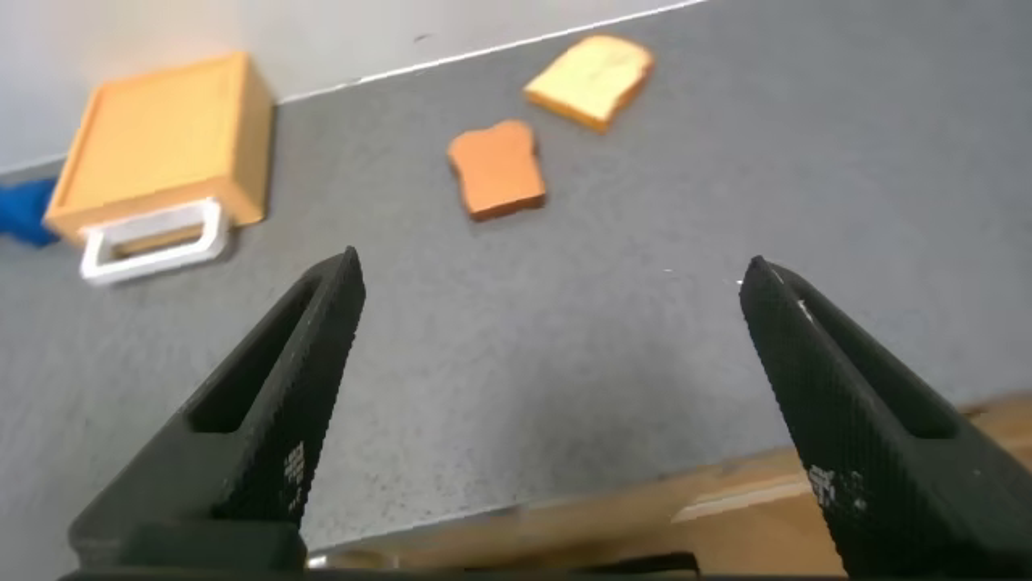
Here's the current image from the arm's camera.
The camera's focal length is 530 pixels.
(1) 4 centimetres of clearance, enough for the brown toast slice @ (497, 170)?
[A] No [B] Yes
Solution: A
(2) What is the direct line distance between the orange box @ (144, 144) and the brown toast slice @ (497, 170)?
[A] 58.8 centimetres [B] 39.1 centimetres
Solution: B
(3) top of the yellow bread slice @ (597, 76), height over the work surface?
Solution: 1.9 centimetres.
